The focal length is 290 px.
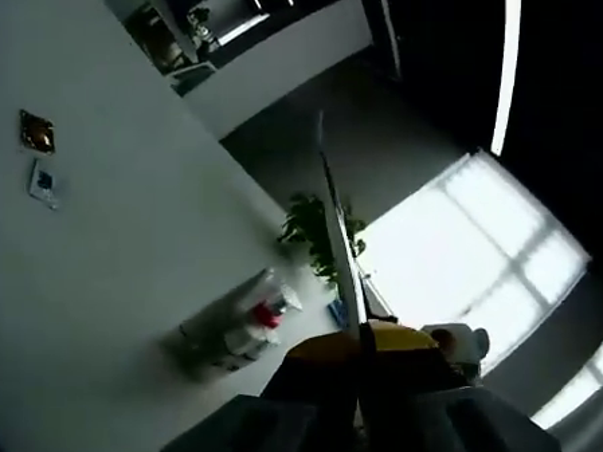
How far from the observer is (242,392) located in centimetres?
37.3

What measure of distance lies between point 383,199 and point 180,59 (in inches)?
126.28

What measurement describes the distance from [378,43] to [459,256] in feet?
8.781

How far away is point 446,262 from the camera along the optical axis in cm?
228.6

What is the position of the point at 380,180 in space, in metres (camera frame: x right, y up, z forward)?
(0.807, 0.464, 2.794)

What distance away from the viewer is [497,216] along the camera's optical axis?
7.207 ft

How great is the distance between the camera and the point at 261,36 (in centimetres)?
244.0

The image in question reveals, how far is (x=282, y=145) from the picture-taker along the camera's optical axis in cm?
342.4

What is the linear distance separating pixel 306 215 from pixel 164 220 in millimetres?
716

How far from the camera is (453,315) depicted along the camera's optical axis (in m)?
2.090

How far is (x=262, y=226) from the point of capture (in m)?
1.153

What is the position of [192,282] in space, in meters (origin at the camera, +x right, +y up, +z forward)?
(-0.193, -0.101, 0.468)

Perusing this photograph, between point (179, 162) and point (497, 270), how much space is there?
2.496m

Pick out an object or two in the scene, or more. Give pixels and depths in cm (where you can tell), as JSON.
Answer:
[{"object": "bright window", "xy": [486, 262]}, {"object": "thin flat packet", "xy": [336, 220]}, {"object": "plant", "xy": [309, 228], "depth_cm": 111.8}]

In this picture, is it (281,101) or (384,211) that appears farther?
(281,101)

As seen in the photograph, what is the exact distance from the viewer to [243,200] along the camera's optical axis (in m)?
1.117

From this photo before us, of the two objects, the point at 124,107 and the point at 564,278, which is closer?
the point at 124,107

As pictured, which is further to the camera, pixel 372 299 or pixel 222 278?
pixel 372 299
